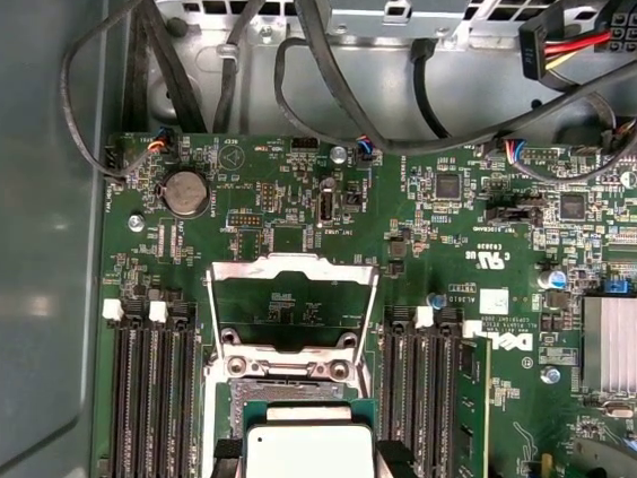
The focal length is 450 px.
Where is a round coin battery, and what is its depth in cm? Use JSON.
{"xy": [186, 193], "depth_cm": 20.6}
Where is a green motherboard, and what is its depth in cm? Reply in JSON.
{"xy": [254, 206], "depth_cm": 21.1}
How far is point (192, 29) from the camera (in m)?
0.231
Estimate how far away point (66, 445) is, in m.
0.189
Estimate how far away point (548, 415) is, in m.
0.203
